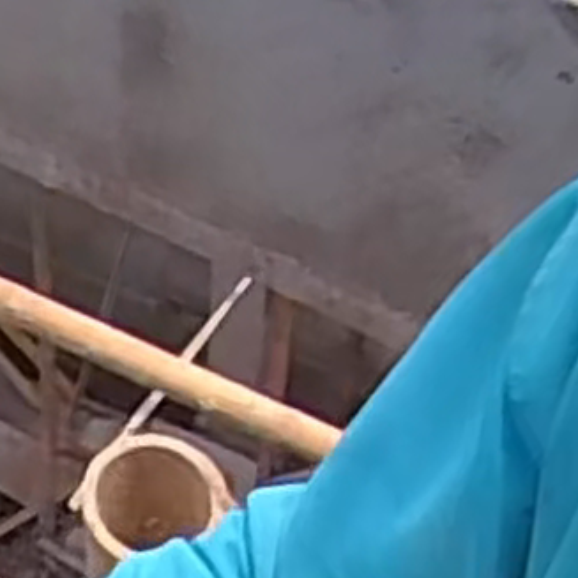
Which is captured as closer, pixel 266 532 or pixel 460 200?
pixel 266 532

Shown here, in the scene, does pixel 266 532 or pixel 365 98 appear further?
pixel 365 98

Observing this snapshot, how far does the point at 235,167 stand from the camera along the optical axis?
3.423 feet

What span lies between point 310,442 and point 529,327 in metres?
1.688

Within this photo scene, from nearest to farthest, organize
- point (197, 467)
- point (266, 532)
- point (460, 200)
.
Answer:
point (266, 532) → point (197, 467) → point (460, 200)

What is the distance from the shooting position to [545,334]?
0.317 m

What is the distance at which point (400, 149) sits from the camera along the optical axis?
896 mm

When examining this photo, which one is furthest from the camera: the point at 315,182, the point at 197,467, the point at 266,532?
the point at 315,182

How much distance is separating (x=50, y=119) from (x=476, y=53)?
385mm

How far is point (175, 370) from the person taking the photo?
2045mm

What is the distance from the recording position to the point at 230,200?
40.87 inches

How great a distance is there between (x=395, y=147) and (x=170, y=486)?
353mm

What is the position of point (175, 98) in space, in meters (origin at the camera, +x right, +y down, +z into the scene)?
(-0.084, -0.142, 1.016)

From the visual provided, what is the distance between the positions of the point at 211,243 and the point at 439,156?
0.740 ft

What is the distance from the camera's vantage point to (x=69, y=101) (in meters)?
1.052

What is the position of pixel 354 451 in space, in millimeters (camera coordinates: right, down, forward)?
(18, 46, 393)

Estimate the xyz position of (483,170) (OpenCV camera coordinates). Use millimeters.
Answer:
(124, -76, 893)

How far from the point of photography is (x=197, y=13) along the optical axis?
95.1 cm

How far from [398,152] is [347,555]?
534 mm

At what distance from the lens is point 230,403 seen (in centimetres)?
203.7

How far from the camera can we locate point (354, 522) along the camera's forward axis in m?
0.391

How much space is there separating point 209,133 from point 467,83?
25.0 centimetres
